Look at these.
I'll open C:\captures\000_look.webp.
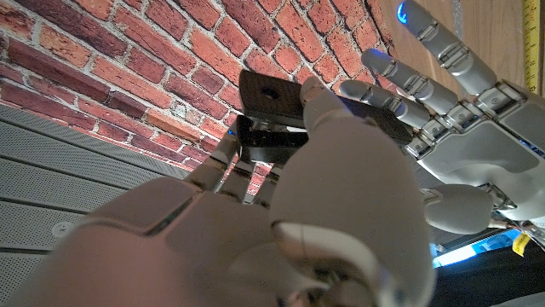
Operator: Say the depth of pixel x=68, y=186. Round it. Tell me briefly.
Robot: Along the camera's viewing axis, pixel x=68, y=186 is 1.02 meters out.
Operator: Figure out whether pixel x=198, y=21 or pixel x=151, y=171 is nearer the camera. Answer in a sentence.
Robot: Of pixel x=151, y=171 and pixel x=198, y=21, the one in front from the camera's view is pixel x=198, y=21.
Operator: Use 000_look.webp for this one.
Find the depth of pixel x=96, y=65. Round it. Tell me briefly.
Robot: Along the camera's viewing axis, pixel x=96, y=65 is 0.49 meters out.
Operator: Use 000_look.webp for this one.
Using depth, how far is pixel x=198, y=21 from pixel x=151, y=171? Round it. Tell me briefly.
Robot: The Euclidean distance from pixel x=198, y=21 to pixel x=151, y=171 measures 1.26 meters.
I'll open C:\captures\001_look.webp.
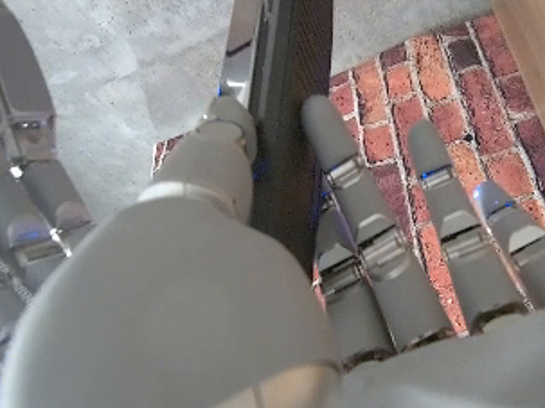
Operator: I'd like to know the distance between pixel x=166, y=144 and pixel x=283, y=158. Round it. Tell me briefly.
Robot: Straight-line distance, pixel x=166, y=144 to pixel x=283, y=158: 1.10 meters.
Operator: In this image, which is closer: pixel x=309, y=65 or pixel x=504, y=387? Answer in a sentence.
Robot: In the comparison between pixel x=309, y=65 and pixel x=504, y=387, the closer to the camera is pixel x=504, y=387.
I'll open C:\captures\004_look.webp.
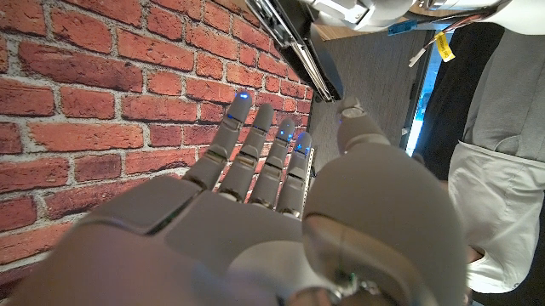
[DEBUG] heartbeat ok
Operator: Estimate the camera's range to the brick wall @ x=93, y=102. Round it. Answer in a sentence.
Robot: As far as I can tell, the brick wall @ x=93, y=102 is 0.42 meters from the camera.
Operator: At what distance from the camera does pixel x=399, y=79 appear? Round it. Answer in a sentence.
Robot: Seen from the camera, pixel x=399, y=79 lies at a depth of 1.49 meters.
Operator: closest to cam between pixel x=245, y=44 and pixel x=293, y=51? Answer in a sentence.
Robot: Out of pixel x=245, y=44 and pixel x=293, y=51, closest to the camera is pixel x=293, y=51.
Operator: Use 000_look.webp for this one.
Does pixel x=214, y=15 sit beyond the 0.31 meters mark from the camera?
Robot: Yes
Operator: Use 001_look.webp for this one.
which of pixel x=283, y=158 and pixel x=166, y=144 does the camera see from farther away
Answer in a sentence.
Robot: Of pixel x=283, y=158 and pixel x=166, y=144, the more remote from the camera is pixel x=166, y=144.
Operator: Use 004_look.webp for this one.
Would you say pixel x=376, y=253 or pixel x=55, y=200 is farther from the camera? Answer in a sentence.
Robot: Comparing pixel x=376, y=253 with pixel x=55, y=200, the object at greater depth is pixel x=55, y=200.
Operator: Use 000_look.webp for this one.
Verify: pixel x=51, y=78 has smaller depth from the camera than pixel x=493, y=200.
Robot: No
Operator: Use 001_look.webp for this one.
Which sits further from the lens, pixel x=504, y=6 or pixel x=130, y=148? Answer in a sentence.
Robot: Between pixel x=130, y=148 and pixel x=504, y=6, the more distant from the lens is pixel x=130, y=148.
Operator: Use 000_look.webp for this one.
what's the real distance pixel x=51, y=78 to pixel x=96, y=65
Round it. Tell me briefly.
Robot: Straight-line distance, pixel x=51, y=78 to pixel x=96, y=65: 0.11 meters.
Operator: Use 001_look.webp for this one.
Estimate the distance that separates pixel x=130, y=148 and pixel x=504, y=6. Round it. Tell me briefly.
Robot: Going straight from pixel x=130, y=148 to pixel x=504, y=6 covers 1.00 meters.
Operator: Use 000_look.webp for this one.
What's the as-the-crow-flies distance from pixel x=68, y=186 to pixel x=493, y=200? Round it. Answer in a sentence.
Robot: Pixel x=493, y=200 lies at a distance from pixel x=68, y=186 of about 1.57 meters.
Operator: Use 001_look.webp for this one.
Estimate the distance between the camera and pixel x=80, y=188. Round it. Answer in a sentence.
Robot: From where the picture was taken, pixel x=80, y=188 is about 1.39 meters away.
